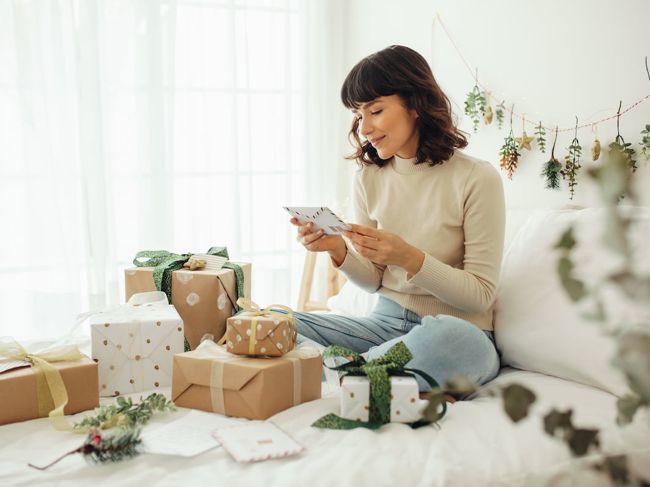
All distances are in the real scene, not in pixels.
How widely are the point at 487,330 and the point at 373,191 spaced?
0.53 m

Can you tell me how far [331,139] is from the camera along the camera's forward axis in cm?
295

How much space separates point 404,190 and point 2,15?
1.92m

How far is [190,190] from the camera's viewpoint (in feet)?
8.76

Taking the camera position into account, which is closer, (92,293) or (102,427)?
(102,427)

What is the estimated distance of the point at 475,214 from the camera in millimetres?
1413

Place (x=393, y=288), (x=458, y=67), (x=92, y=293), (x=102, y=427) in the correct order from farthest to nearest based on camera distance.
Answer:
(x=92, y=293) → (x=458, y=67) → (x=393, y=288) → (x=102, y=427)

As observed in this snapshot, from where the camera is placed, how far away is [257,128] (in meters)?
2.80

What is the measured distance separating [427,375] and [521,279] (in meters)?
0.46

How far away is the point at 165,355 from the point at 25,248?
1540 mm

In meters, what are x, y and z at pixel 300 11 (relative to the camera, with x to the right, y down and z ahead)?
(-0.12, -1.18, 2.81)

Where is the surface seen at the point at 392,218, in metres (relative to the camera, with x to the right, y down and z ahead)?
(0.19, -0.07, 1.60)

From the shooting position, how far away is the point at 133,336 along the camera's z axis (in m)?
1.22

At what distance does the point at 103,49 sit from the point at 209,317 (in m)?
1.62

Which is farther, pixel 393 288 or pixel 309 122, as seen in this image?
pixel 309 122

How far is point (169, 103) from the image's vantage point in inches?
101

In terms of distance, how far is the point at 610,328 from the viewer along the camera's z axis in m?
0.43

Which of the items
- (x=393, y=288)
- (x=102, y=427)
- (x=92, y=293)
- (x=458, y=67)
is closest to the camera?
(x=102, y=427)

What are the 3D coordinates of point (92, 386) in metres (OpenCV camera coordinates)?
(-0.47, 0.29, 1.10)

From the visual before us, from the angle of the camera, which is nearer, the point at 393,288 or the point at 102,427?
the point at 102,427

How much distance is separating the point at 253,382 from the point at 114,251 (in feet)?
5.59

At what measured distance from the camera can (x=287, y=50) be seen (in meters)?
2.79

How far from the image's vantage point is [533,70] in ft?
5.77
